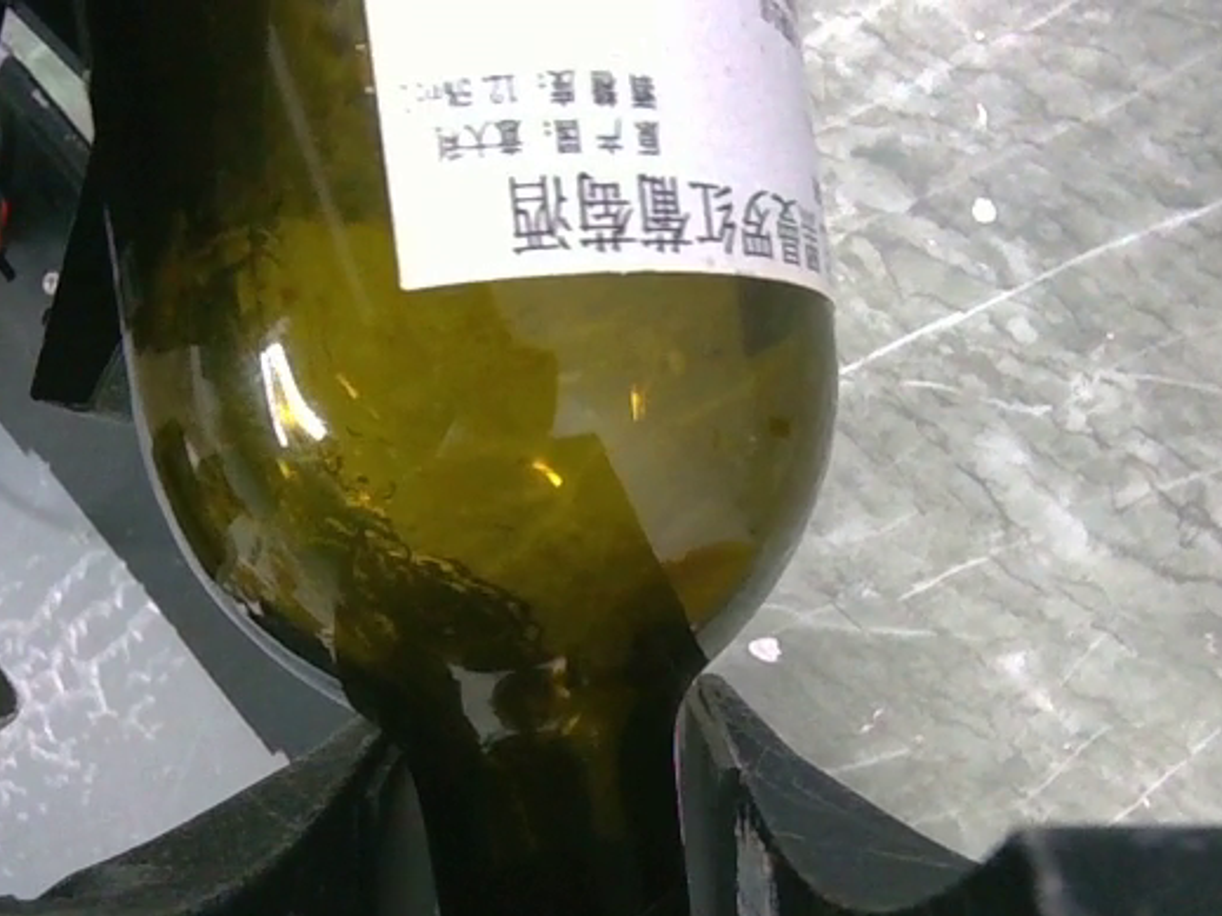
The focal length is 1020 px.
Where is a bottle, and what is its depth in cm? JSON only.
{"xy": [469, 248], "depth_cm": 9.6}
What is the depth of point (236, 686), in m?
0.438
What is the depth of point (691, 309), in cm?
10.2
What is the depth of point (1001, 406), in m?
0.326
